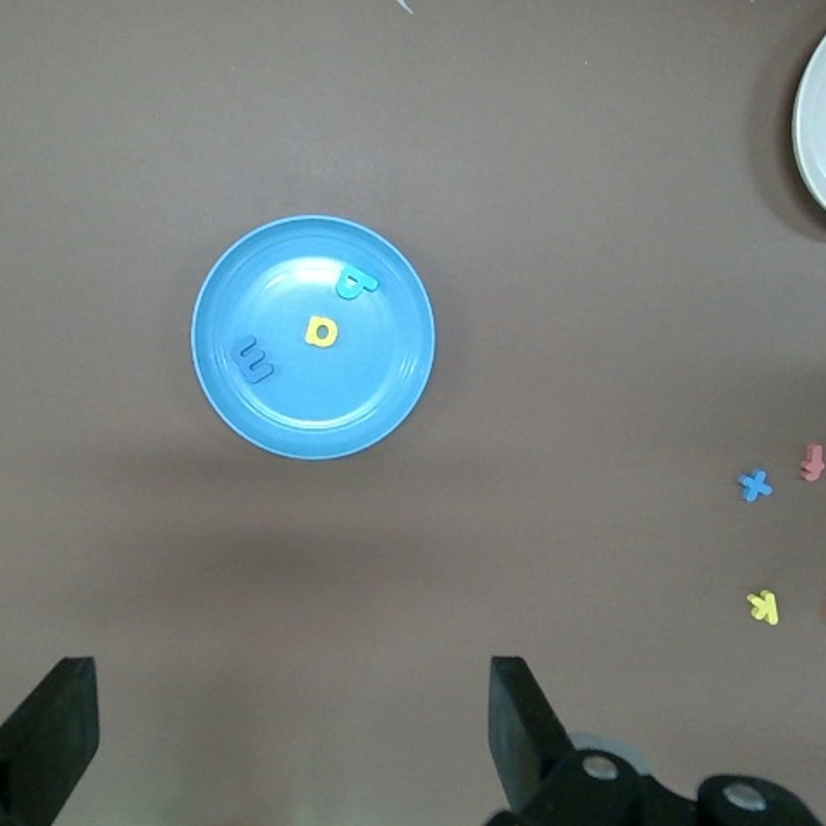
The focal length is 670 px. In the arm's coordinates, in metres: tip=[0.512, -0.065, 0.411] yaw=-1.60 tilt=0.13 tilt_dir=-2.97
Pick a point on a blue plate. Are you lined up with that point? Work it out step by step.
Blue plate: at (315, 326)
Going straight down, the gripper lands at: (312, 393)
Error right in the image: about 0.004 m
Error up in the image: about 0.056 m
Image right, in the arm's axes = (cos(yaw), sin(yaw)) = (cos(-1.60), sin(-1.60)) = (-0.029, -1.000)
Image up, in the arm's axes = (-sin(yaw), cos(yaw)) = (1.000, -0.029)
Move = error right * image right + error up * image up = 0.004 * (-0.029, -1.000) + 0.056 * (1.000, -0.029) = (0.056, -0.006) m
Goal = tip + move = (0.512, -0.065) + (0.056, -0.006) = (0.568, -0.071) m
Length of the move = sqrt(0.056^2 + (-0.006)^2) = 0.056 m
Lined up (within 0.02 m)? 0.056 >= 0.02, so no
